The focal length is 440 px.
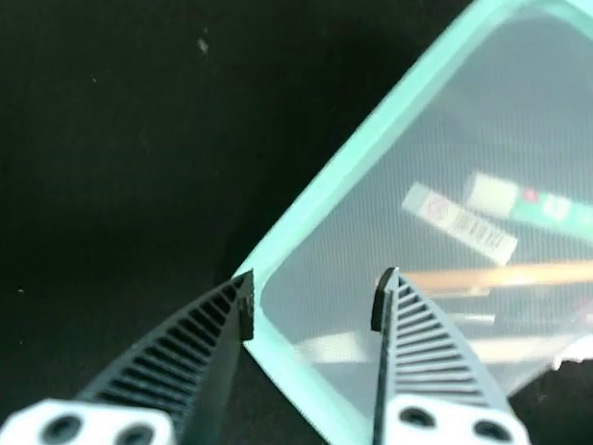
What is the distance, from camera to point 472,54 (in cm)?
23.3

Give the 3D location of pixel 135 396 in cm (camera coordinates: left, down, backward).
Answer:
(3.1, 3.3, -8.4)

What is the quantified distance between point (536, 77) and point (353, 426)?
0.20 metres

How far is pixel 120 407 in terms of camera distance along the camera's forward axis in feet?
0.27

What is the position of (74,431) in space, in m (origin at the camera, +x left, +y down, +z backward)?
(0.037, 0.035, -0.073)

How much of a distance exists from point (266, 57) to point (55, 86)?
118 millimetres

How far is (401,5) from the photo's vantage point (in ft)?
0.78

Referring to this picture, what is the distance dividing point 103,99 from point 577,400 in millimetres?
293

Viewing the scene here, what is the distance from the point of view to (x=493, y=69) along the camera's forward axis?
0.23m

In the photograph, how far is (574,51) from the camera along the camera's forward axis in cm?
23.2

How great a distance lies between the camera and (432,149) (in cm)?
23.0

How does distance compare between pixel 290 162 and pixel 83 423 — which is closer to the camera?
pixel 83 423

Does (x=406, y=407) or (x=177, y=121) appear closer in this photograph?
(x=406, y=407)

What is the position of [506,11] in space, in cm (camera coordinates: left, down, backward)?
(-11.1, -11.1, -23.3)

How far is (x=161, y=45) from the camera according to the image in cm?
23.8

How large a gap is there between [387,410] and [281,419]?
167mm

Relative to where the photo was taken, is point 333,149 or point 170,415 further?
point 333,149

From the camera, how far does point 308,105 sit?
235mm

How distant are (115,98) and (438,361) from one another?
0.712ft

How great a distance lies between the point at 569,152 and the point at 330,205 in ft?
0.41

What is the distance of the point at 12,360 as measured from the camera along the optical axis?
0.23 m
